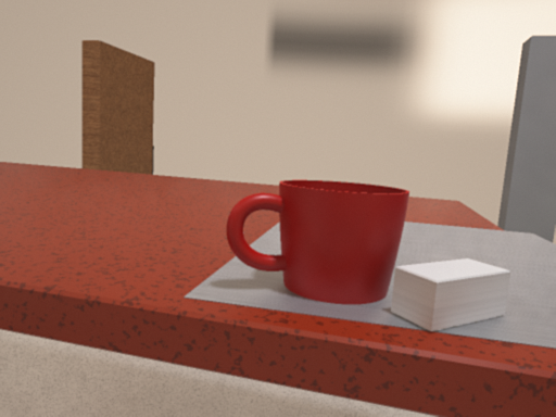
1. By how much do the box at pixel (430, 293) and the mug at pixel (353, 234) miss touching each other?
0.01m
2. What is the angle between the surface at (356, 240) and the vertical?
6 deg
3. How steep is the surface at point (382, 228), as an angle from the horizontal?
85 deg
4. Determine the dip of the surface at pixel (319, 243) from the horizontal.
84 deg
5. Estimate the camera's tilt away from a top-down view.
82 deg
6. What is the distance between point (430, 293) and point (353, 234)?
0.05m
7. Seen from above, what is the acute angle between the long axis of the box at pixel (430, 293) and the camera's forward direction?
60 deg
